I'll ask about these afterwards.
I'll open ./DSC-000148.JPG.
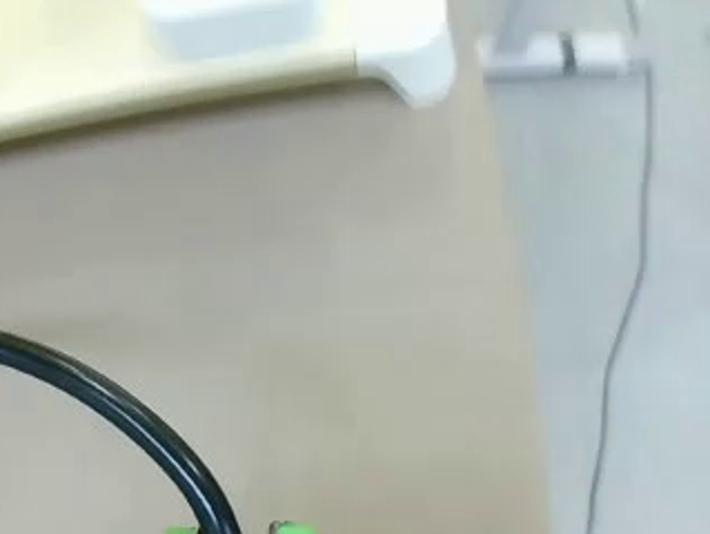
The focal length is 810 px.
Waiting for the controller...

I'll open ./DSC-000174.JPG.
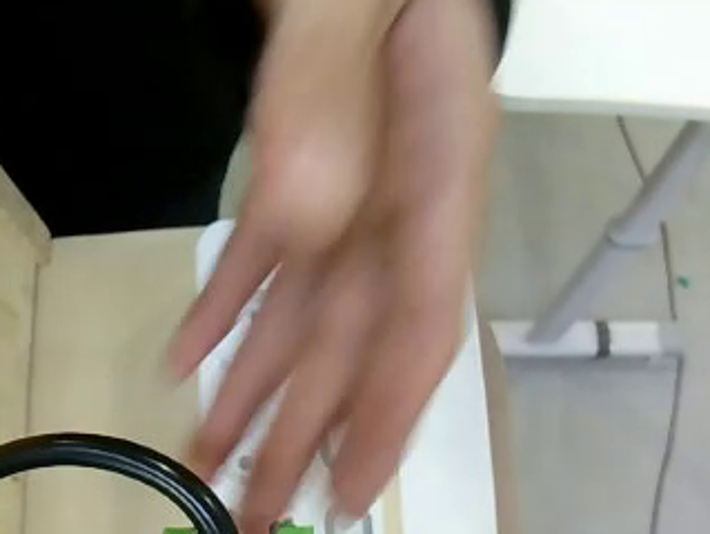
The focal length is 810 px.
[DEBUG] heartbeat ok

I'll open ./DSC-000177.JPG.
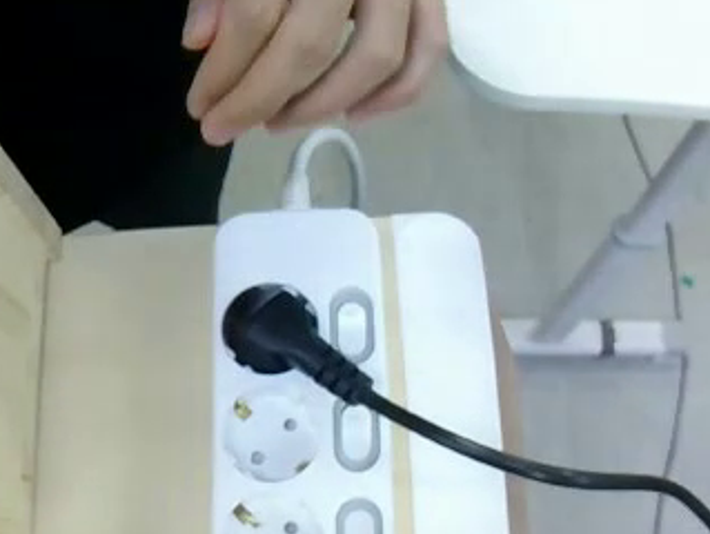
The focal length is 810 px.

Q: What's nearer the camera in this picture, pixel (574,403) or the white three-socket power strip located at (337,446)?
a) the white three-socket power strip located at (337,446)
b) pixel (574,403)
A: a) the white three-socket power strip located at (337,446)
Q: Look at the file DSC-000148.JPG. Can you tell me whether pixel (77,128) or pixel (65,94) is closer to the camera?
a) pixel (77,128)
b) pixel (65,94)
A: b) pixel (65,94)
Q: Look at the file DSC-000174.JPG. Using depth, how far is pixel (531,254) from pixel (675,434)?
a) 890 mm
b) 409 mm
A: b) 409 mm
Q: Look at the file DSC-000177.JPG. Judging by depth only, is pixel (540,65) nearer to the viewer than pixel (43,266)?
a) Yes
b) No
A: b) No
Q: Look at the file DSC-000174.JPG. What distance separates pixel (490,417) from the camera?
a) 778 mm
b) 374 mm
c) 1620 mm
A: b) 374 mm
